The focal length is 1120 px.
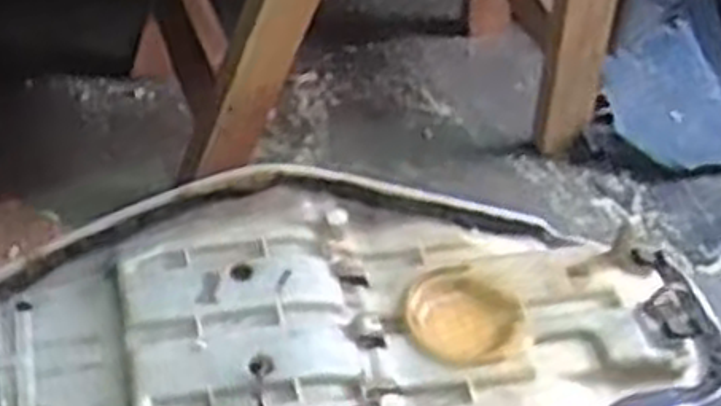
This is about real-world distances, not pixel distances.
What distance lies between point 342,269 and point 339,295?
40mm

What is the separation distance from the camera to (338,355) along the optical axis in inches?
36.26

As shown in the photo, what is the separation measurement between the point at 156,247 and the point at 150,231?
0.017 meters

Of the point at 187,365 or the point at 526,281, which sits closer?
the point at 187,365

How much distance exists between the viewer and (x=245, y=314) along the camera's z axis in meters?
0.933

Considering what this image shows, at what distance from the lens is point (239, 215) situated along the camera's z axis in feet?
3.239

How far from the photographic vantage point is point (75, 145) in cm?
115.7

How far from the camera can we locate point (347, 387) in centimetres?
90.0

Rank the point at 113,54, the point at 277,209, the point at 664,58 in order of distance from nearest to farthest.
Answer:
the point at 277,209 → the point at 113,54 → the point at 664,58

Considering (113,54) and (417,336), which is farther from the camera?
(113,54)

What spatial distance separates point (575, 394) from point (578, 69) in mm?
335

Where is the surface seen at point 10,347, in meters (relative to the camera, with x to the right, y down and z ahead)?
(-0.289, 0.120, 0.907)

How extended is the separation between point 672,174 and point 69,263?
0.642 metres

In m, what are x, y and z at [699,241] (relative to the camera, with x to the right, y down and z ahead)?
(0.336, 0.038, 1.176)

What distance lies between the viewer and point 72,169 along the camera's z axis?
115.0cm

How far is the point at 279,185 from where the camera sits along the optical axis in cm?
99.5

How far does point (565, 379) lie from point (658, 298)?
0.389ft

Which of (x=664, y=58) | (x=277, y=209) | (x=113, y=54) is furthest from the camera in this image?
(x=664, y=58)

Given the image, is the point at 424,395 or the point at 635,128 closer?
the point at 424,395

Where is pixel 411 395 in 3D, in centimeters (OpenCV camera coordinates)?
(4.1, 15.8, 93.9)

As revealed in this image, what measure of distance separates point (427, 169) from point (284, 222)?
0.252m

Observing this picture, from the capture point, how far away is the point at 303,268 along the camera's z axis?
3.187ft

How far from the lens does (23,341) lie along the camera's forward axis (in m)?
0.912
